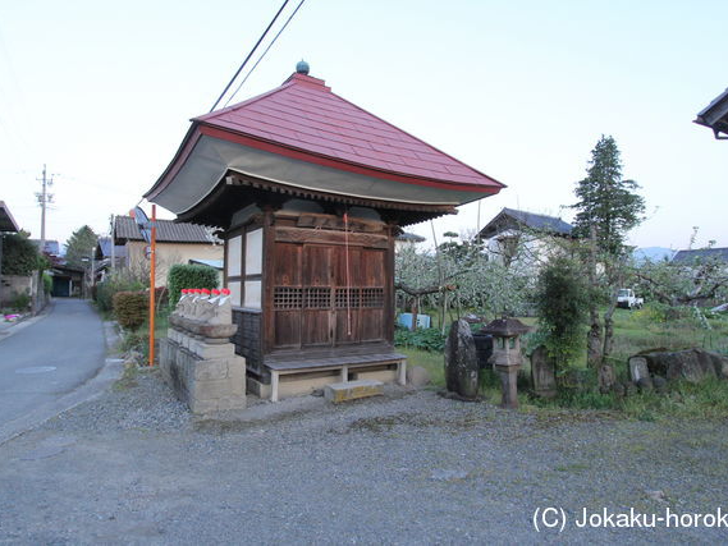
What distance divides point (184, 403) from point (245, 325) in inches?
55.9

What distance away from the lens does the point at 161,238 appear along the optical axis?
29855 millimetres

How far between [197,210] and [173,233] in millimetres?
25404

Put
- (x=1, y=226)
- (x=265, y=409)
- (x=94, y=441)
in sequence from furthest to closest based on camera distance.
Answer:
(x=1, y=226)
(x=265, y=409)
(x=94, y=441)

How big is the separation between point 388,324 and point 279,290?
2.00 m

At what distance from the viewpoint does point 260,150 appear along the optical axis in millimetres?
5510

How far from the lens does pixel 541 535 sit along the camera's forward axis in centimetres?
303

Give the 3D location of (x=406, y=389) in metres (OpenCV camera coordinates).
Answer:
(0.67, 1.84, 7.45)

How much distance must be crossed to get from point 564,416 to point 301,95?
242 inches

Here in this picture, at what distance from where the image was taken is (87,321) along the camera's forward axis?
74.4 ft

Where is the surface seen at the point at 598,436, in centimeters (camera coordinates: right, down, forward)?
(251, 176, 505)

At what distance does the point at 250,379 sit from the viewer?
7.10m

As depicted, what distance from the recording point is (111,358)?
12.0m

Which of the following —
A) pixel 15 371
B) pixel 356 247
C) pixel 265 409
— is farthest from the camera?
pixel 15 371

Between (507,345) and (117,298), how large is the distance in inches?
477

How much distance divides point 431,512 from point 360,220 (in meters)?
4.87

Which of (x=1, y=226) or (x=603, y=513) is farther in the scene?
(x=1, y=226)

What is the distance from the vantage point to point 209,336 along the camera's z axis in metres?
5.95

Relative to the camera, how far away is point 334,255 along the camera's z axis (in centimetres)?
730

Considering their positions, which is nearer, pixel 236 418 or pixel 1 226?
pixel 236 418

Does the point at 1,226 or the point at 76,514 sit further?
the point at 1,226

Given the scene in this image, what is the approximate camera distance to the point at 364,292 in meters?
7.62

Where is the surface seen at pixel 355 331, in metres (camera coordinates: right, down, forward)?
(-0.14, 0.94, 7.49)
